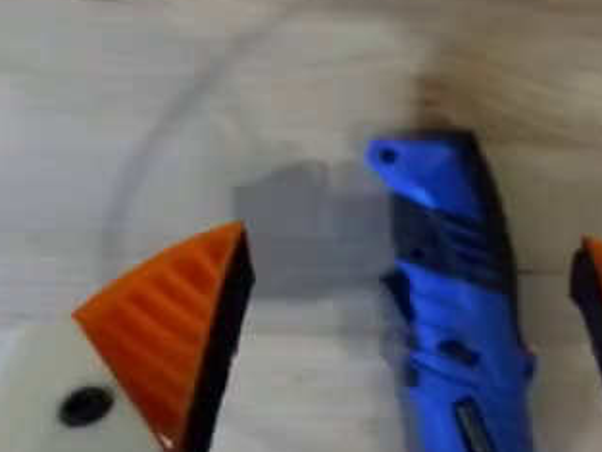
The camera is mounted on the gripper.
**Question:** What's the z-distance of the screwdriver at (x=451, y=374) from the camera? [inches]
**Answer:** 10.6 inches

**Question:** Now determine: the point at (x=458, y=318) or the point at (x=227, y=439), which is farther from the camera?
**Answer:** The point at (x=227, y=439)

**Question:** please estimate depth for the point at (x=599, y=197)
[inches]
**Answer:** 11.6 inches

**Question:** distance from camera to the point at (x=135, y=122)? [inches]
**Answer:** 11.6 inches

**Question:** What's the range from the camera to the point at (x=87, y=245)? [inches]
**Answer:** 12.0 inches

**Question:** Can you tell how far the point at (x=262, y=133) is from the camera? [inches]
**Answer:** 11.6 inches

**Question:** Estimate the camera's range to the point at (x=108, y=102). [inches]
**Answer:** 11.6 inches

